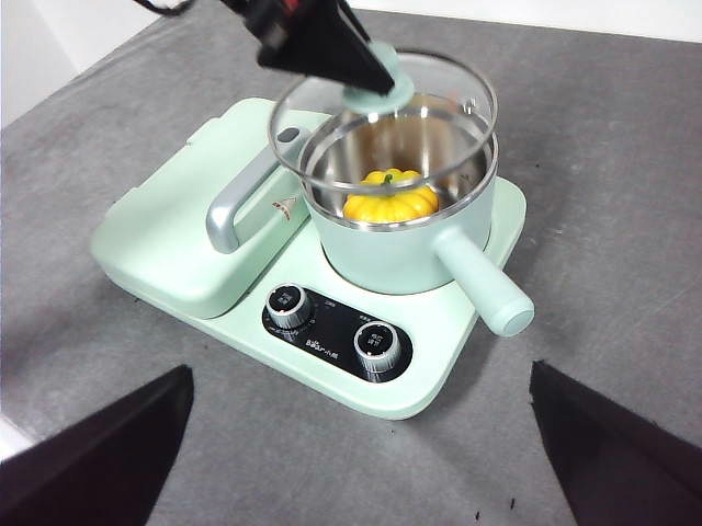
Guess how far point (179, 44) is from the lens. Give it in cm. 87.8 centimeters, roughly.
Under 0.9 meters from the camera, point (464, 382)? yes
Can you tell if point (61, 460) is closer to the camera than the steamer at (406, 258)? yes
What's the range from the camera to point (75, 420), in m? Its depth is about 0.446 meters.
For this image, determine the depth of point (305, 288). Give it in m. The camera is 0.424 meters from point (305, 288).
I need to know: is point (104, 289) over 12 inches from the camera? yes
